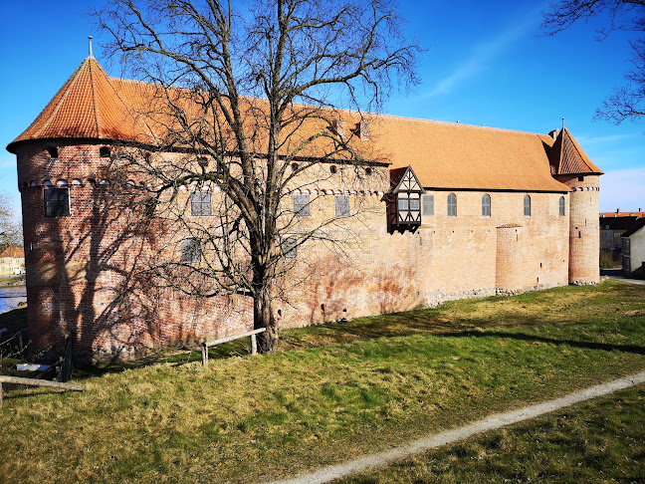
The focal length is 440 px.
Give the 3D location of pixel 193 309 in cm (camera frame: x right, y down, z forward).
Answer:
(-454, 237, 1562)

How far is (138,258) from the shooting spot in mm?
14617

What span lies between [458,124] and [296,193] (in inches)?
551

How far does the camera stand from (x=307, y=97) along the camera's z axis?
442 inches

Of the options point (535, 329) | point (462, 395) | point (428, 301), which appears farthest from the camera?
point (428, 301)

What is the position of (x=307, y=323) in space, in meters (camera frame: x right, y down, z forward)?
(-0.63, 3.32, 18.11)

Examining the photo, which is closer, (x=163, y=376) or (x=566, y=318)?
(x=163, y=376)

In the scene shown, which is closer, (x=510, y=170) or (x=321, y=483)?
(x=321, y=483)

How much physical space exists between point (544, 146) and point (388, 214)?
15.6 m

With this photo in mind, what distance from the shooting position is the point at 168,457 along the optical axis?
6.95m

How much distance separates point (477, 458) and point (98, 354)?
12.1 meters

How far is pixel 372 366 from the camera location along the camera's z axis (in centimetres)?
1116

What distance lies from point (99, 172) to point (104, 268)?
3.03 metres

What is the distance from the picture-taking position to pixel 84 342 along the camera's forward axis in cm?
1405

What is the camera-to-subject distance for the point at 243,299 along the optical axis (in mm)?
16562

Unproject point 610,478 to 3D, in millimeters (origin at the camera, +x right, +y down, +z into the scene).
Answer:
(3853, 3161, 5926)

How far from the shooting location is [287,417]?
831 centimetres

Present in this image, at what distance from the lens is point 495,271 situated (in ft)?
82.8

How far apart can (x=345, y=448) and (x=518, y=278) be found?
21391 mm

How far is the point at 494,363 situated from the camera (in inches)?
456

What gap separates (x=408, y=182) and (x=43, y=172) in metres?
14.3

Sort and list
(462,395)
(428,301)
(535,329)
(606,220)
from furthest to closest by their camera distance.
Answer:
1. (606,220)
2. (428,301)
3. (535,329)
4. (462,395)

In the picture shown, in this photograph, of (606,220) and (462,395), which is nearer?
(462,395)
